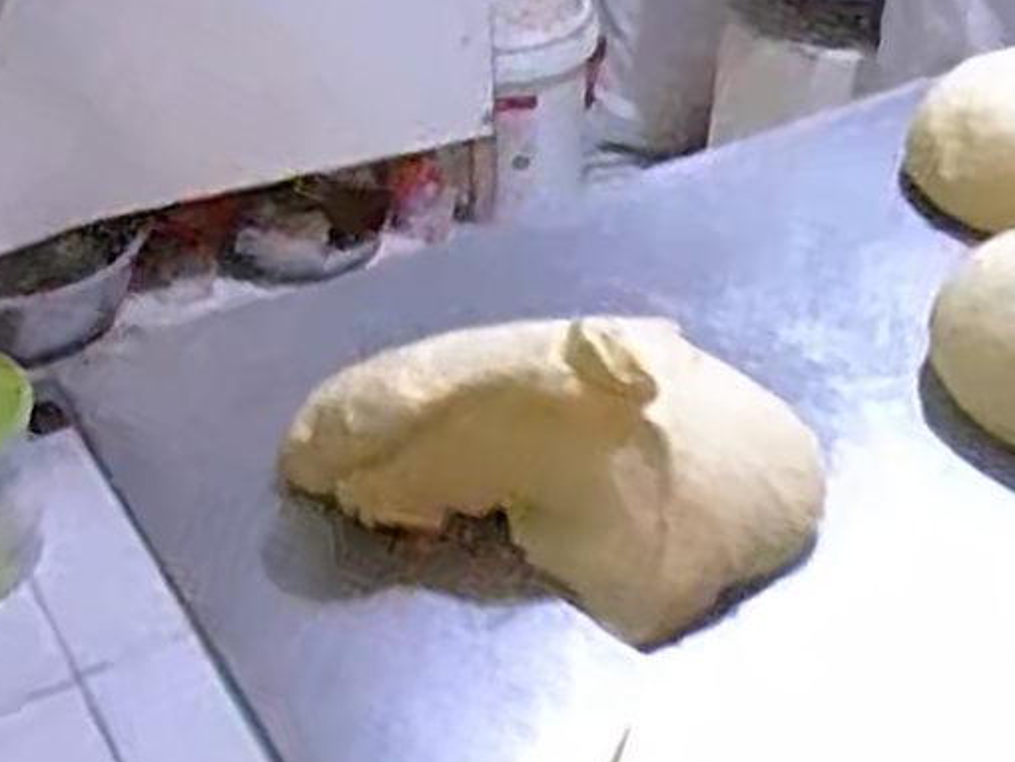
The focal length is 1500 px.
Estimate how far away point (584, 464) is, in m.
0.650
